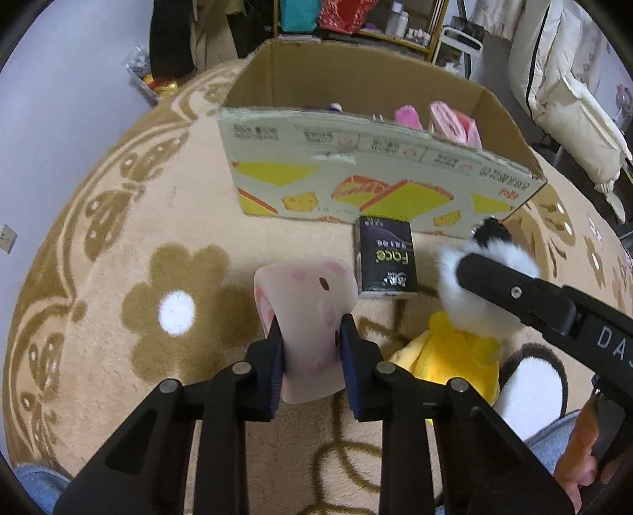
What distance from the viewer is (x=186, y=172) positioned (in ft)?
0.742

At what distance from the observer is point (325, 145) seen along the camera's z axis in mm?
129

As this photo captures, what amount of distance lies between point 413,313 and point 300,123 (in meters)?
0.161

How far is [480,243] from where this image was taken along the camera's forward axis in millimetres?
111

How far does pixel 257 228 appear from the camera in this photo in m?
0.204

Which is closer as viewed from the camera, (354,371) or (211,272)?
(354,371)

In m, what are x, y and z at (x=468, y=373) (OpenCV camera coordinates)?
(0.103, 0.076, 0.125)

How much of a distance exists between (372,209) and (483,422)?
167 mm

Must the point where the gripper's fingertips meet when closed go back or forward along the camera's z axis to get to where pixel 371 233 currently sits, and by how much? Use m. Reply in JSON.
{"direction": "forward", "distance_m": 0.057}

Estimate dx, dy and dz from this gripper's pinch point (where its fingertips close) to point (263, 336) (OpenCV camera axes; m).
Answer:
(-0.035, 0.020, 0.036)

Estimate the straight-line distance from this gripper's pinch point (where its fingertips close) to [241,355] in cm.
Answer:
6.7

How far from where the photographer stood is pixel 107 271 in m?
0.172

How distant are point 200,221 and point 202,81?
0.392 meters

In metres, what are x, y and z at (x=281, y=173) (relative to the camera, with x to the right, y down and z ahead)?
(-0.021, -0.057, 0.155)

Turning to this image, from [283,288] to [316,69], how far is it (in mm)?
221

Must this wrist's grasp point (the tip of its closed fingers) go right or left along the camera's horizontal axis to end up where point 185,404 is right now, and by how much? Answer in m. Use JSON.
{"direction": "left", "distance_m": 0.042}

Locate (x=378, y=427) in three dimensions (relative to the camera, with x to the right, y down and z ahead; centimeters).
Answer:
(4.8, 12.3, 14.3)

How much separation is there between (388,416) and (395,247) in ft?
0.466

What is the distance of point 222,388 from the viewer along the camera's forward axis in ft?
0.217

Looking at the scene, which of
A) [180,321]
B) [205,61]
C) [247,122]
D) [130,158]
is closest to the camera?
[247,122]

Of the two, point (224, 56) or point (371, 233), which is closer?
point (371, 233)

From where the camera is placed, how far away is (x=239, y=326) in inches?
6.60

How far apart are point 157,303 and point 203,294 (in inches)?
1.66

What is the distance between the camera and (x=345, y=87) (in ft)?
0.693

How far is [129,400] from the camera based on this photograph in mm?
126

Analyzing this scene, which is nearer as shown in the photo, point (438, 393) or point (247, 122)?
point (438, 393)

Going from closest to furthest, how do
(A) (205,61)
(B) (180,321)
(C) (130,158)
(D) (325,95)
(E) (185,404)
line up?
(E) (185,404), (B) (180,321), (D) (325,95), (C) (130,158), (A) (205,61)
